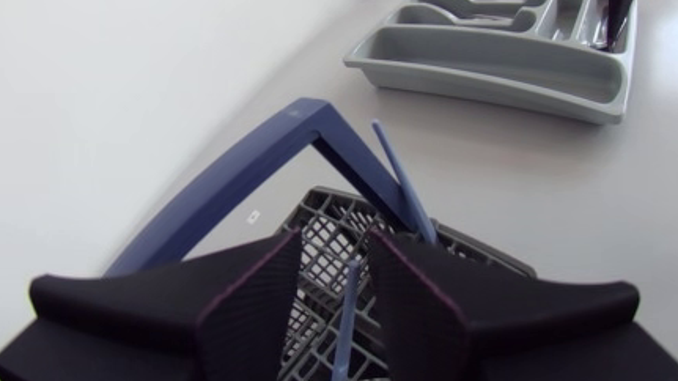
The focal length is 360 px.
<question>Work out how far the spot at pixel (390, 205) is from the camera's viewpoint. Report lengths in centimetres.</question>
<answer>About 15 centimetres</answer>
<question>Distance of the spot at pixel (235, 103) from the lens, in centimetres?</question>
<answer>About 68 centimetres</answer>
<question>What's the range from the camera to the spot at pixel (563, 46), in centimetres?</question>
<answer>About 30 centimetres</answer>
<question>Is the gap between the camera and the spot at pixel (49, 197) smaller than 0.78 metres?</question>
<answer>Yep</answer>
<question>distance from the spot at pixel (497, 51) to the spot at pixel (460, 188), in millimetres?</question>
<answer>About 183 millimetres</answer>
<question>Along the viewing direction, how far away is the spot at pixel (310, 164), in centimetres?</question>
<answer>About 45 centimetres</answer>
